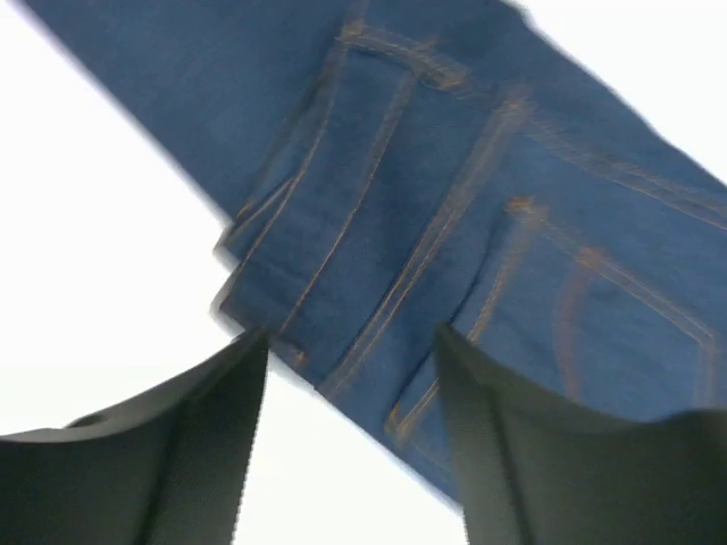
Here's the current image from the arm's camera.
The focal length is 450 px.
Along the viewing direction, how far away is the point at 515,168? 24.9 cm
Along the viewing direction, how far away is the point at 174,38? 25.7 cm
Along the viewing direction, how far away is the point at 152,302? 27.1 cm
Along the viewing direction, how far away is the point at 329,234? 25.5 cm
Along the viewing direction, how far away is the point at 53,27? 25.9 cm
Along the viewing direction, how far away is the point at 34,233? 27.0 cm
